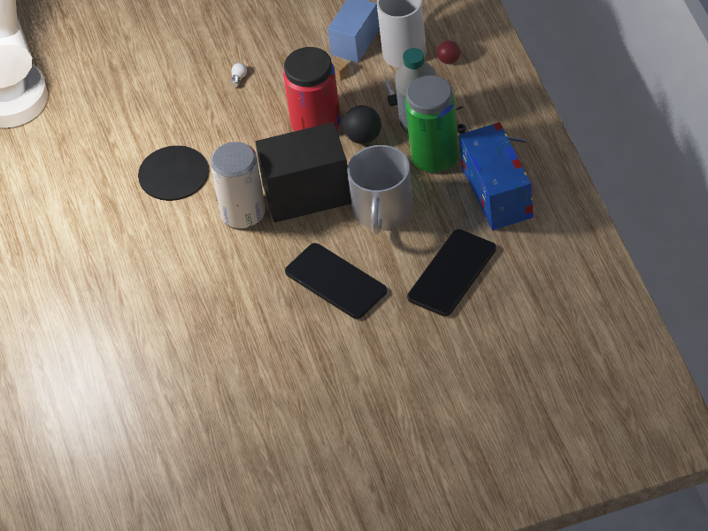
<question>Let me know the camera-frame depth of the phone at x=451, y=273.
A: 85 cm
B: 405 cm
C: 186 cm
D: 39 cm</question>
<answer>B</answer>
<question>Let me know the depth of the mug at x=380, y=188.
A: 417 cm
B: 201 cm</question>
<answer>A</answer>
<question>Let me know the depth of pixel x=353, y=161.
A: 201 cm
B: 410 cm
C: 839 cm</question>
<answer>B</answer>
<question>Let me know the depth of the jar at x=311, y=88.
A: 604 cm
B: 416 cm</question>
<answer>B</answer>
